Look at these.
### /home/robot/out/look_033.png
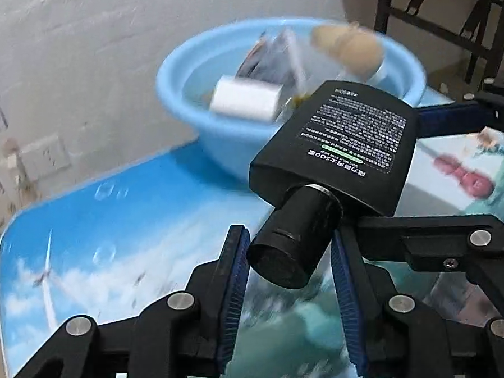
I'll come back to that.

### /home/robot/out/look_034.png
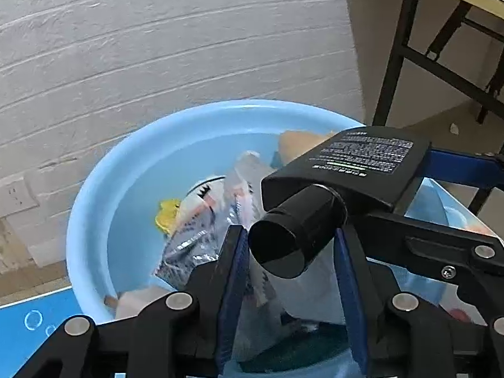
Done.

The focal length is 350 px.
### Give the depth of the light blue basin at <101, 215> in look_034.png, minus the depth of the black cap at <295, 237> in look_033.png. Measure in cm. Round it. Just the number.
11

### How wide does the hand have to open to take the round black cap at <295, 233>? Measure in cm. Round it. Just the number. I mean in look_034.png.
2

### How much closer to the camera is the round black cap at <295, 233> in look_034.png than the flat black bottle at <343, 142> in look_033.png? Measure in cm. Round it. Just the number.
3

